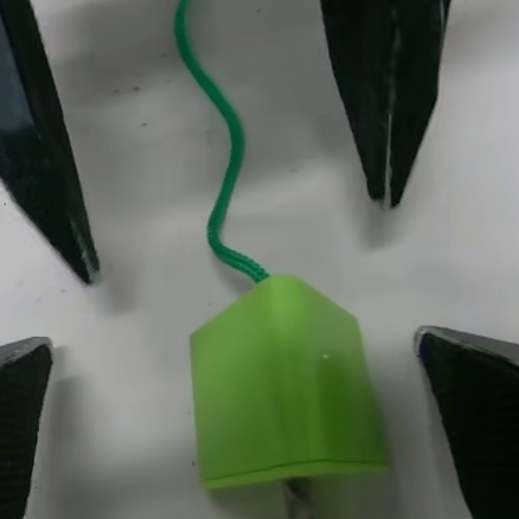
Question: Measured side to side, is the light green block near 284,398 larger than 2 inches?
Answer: nope

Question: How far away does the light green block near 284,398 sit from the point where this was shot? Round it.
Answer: Approximately 8 centimetres.

